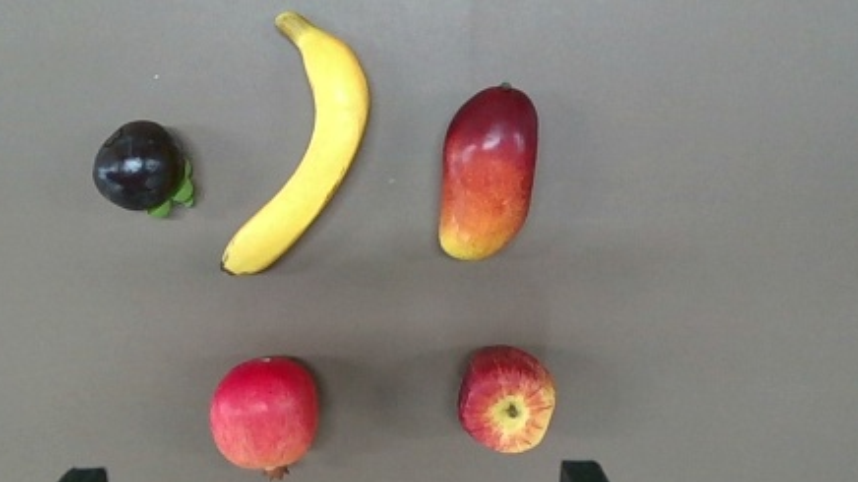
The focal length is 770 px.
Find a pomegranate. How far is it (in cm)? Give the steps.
Location: (266, 410)
Edges: (264, 359), (264, 473)
Span in pixels = 473 - 359 = 114 px
Physical span ≈ 7.8 cm
Depth = focal length × physical span / span in pixels = 770 × 7.8 / 114 = 52.7 cm
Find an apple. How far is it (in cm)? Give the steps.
Location: (506, 406)
Edges: (490, 446), (522, 351)
Span in pixels = √((522 - 490)² + (446 - 351)²) = 100 px
Physical span ≈ 6.9 cm
Depth = focal length × physical span / span in pixels = 770 × 6.9 / 100 = 53.1 cm
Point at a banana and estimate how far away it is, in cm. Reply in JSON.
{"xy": [335, 77], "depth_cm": 51.5}
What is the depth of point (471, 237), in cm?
51.3
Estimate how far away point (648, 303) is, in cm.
56.3
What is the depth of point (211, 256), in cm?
56.9
